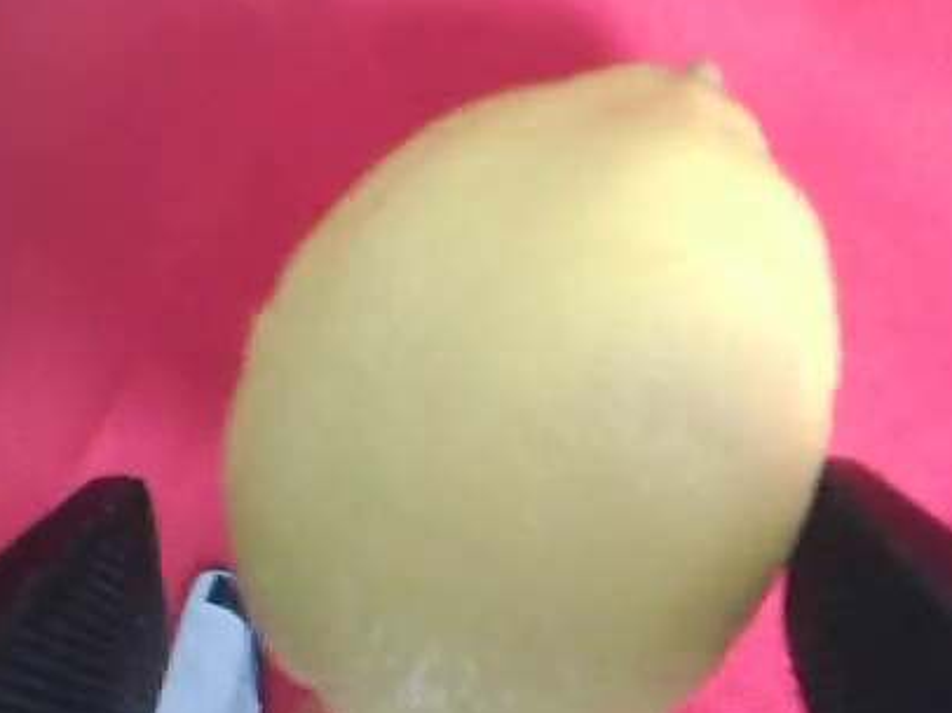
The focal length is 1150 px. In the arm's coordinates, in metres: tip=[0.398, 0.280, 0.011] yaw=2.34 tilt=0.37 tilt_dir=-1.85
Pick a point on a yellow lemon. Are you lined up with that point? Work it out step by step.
Yellow lemon: at (533, 420)
Going straight down, the gripper lands at: (473, 555)
Gap right in the image: about 0.008 m
Gap up in the image: about 0.019 m
Image right, in the arm's axes = (cos(yaw), sin(yaw)) = (cos(2.34), sin(2.34)) = (-0.696, 0.718)
Image up, in the arm's axes = (-sin(yaw), cos(yaw)) = (-0.718, -0.696)
Move = gap right * image right + gap up * image up = 0.008 * (-0.696, 0.718) + 0.019 * (-0.718, -0.696) = (-0.019, -0.007) m
Target = tip + move = (0.398, 0.280) + (-0.019, -0.007) = (0.379, 0.273) m
Length of the move = sqrt((-0.019)^2 + (-0.007)^2) = 0.02025 m
Lined up (within 0.02 m)? 0.02025 >= 0.02, so no
